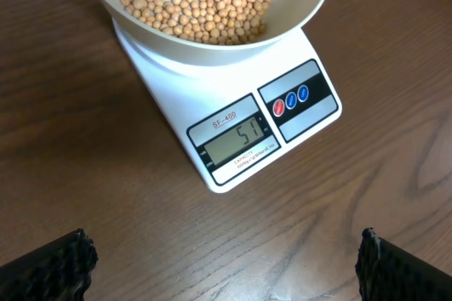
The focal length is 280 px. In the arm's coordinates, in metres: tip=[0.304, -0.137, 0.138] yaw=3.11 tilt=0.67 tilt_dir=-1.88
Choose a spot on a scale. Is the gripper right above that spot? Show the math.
Scale: pixel (246, 107)
Spot straight below the gripper: (189, 223)
Gap right in the picture ≈ 0.043 m
Gap up in the picture ≈ 0.098 m
Picture right, in the arm's axes = (cos(yaw), sin(yaw)) = (cos(3.11), sin(3.11)) = (-1.000, 0.032)
Picture up, in the arm's axes = (-sin(yaw), cos(yaw)) = (-0.032, -1.000)
Move = gap right × picture right + gap up × picture up = 0.043 × (-1.000, 0.032) + 0.098 × (-0.032, -1.000) = (-0.046, -0.097) m
New position = tip + move = (0.304, -0.137) + (-0.046, -0.097) = (0.258, -0.234) m
Length of the move = √((-0.046)² + (-0.097)²) = 0.107 m
Lined up (within 0.02 m)? 0.107 ≥ 0.02, so no
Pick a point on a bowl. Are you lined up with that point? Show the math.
Bowl: pixel (289, 14)
Spot straight below the gripper: (189, 223)
Gap right in the picture ≈ 0.054 m
Gap up in the picture ≈ 0.145 m
Picture right, in the arm's axes = (cos(yaw), sin(yaw)) = (cos(3.11), sin(3.11)) = (-1.000, 0.032)
Picture up, in the arm's axes = (-sin(yaw), cos(yaw)) = (-0.032, -1.000)
Move = gap right × picture right + gap up × picture up = 0.054 × (-1.000, 0.032) + 0.145 × (-0.032, -1.000) = (-0.059, -0.143) m
New position = tip + move = (0.304, -0.137) + (-0.059, -0.143) = (0.245, -0.280) m
Length of the move = √((-0.059)² + (-0.143)²) = 0.155 m
Lined up (within 0.02 m)? 0.155 ≥ 0.02, so no
